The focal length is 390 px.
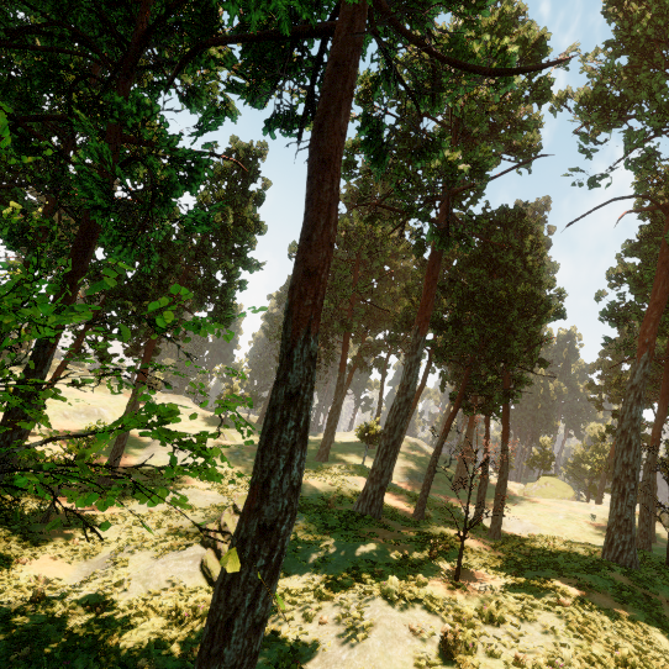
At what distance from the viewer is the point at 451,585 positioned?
41.4 feet

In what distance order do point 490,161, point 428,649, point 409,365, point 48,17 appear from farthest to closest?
1. point 409,365
2. point 490,161
3. point 48,17
4. point 428,649

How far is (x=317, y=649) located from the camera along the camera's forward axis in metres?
10.0

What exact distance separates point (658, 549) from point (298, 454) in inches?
1501

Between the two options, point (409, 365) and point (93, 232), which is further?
point (409, 365)

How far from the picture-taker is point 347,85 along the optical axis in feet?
25.9

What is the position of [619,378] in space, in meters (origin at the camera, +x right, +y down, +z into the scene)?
(29.03, 4.53, 38.82)

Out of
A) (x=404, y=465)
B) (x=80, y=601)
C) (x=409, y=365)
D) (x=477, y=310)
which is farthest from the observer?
(x=404, y=465)

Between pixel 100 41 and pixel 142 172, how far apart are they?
12044mm

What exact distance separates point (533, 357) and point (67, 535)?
29.7 m

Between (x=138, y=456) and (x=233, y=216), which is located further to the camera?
(x=138, y=456)

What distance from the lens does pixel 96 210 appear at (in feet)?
38.4

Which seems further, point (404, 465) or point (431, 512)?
point (404, 465)

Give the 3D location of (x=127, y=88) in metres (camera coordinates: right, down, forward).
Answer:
(-8.20, -9.76, 16.70)

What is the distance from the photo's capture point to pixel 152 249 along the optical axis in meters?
15.5

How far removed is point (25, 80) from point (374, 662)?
23896mm

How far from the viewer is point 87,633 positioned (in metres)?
10.8

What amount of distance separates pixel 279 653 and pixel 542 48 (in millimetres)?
29334

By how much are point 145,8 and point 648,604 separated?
2985cm

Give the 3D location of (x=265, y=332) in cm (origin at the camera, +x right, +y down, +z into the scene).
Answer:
(-1249, -12, 7372)

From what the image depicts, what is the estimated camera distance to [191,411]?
66.2m

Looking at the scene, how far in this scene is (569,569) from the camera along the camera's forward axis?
1520 centimetres

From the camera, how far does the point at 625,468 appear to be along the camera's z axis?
18.9 metres
